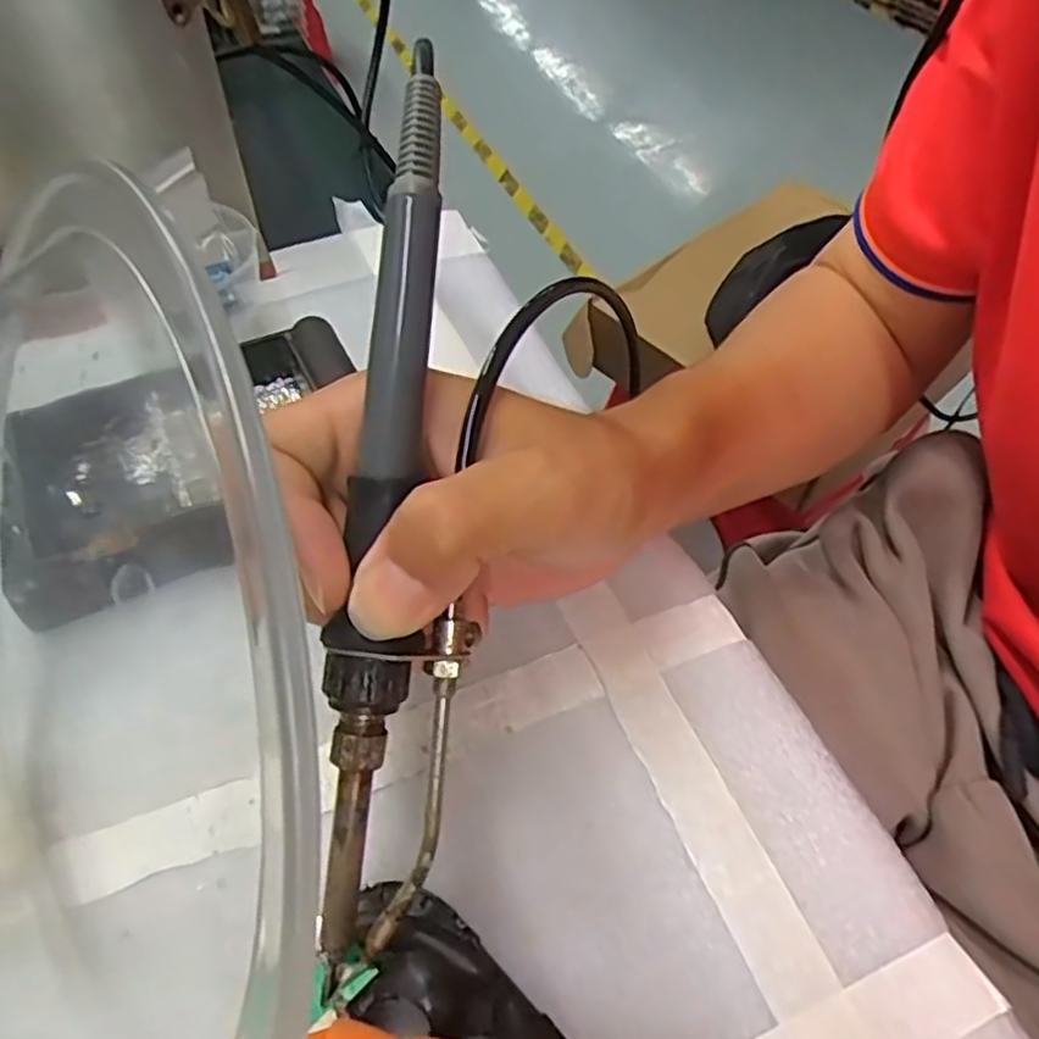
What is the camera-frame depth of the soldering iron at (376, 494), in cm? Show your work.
Edge pixels: (416, 40), (416, 897)
Actual size across the line of sight ≈ 20.4 cm
Size in the image = 897 - 40 = 857 px
Focal length ≈ 780 px
Distance = focal length * actual size / size in the image = 780 * 20.4 / 857 = 18.6 cm
